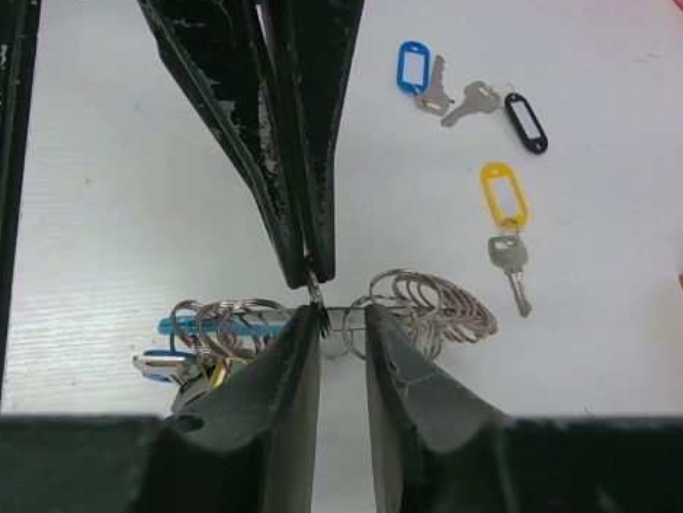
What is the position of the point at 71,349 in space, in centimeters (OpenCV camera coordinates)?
(-13.3, 4.6, 28.2)

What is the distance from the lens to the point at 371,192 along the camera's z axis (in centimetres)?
35.0

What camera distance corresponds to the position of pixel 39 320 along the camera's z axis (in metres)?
0.28

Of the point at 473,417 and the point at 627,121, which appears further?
the point at 627,121

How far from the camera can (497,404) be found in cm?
31.2

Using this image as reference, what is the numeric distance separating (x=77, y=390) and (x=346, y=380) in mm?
133

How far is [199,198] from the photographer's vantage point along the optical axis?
0.33 m

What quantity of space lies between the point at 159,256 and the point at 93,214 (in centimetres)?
4.3

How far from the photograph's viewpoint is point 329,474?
0.28 m

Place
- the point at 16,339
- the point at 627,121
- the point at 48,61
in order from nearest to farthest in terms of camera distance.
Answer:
the point at 16,339, the point at 48,61, the point at 627,121

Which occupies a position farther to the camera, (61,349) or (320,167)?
(61,349)

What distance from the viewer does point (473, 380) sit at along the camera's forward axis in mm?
315

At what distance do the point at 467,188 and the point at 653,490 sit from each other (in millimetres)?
345

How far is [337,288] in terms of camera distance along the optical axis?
0.32m

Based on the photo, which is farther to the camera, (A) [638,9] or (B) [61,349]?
(A) [638,9]

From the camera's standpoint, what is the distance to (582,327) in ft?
1.12

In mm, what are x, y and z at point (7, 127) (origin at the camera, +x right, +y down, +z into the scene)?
(-189, -73, 321)

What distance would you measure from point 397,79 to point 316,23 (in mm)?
298

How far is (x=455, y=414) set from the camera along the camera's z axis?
0.08 meters

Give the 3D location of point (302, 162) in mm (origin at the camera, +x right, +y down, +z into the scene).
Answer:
(-8, -20, 123)

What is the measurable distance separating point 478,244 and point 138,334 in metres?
0.20

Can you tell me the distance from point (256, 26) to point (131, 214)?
0.24 m

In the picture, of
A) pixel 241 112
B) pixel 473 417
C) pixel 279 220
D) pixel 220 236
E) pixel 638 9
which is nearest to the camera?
pixel 473 417
